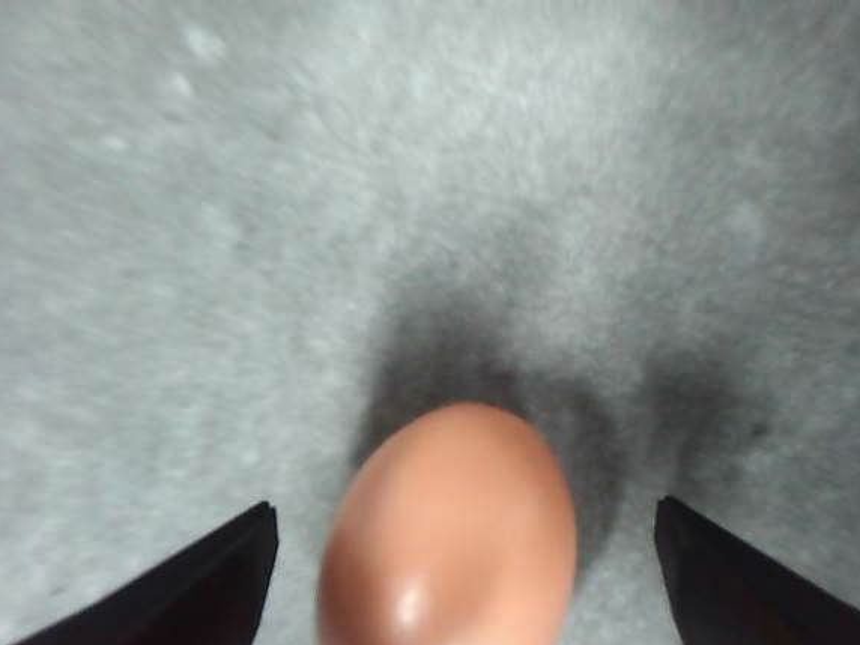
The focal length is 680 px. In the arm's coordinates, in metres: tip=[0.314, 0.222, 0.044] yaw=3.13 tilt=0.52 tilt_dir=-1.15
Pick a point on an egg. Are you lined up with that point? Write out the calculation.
Egg: at (445, 585)
Spot straight below the gripper: (471, 521)
Error right in the picture ≈ 0.000 m
Error up in the picture ≈ -0.008 m
Picture right, in the arm's axes = (cos(yaw), sin(yaw)) = (cos(3.13), sin(3.13)) = (-1.000, 0.012)
Picture up, in the arm's axes = (-sin(yaw), cos(yaw)) = (-0.012, -1.000)
Move = error right × picture right + error up × picture up = 0.000 × (-1.000, 0.012) + (-0.008) × (-0.012, -1.000) = (0.000, 0.008) m
Target = tip + move = (0.314, 0.222) + (0.000, 0.008) = (0.314, 0.230) m
Distance to move = √(0.000² + 0.008²) = 0.008 m
Lined up (within 0.02 m)? 0.008 < 0.02, so yes
